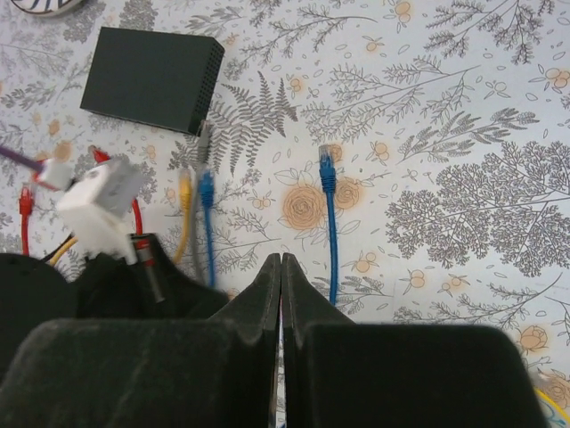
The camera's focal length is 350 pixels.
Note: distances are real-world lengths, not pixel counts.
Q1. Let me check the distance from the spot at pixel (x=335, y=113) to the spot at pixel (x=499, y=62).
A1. roughly 141 mm

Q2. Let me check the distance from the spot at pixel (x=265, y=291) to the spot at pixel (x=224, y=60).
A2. roughly 341 mm

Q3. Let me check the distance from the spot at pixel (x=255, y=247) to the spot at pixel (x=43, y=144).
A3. roughly 338 mm

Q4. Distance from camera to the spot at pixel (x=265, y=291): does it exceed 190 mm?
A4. no

